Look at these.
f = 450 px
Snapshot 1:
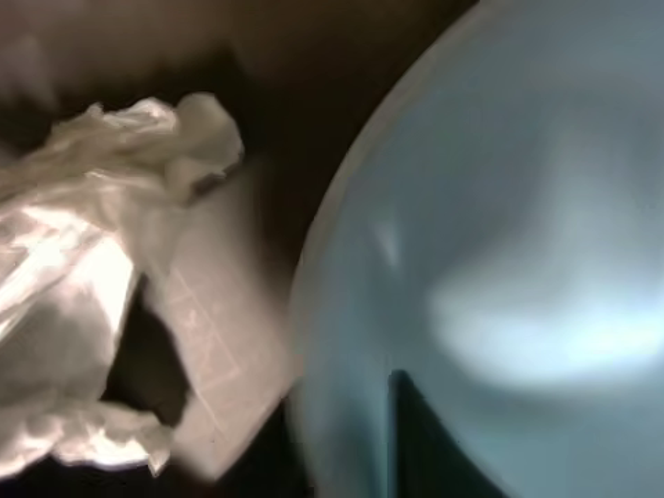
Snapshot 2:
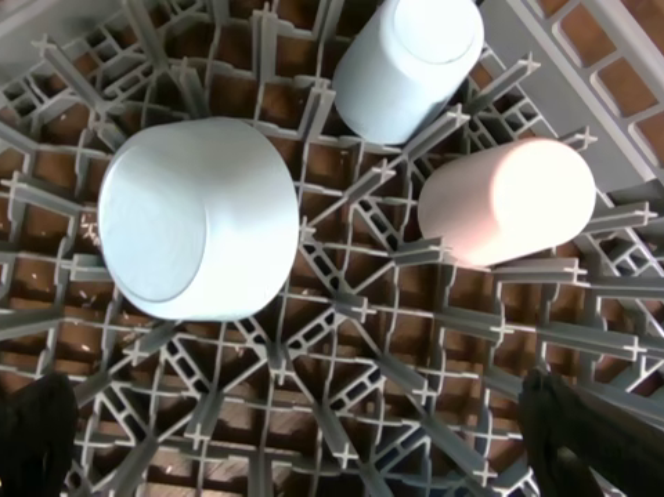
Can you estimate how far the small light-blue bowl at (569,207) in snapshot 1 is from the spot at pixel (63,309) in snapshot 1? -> ~0.116 metres
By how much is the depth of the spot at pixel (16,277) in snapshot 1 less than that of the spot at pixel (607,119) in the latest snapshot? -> 0.234 metres
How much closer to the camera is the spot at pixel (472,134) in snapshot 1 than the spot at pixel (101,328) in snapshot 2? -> 0.195 metres
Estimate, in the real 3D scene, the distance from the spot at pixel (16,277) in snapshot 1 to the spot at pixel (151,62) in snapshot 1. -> ~0.050 metres
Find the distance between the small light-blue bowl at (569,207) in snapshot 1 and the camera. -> ~0.108 metres
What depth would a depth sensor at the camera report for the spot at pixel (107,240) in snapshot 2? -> ~0.232 metres
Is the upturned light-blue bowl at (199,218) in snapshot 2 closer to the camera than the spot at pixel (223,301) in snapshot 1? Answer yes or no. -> no
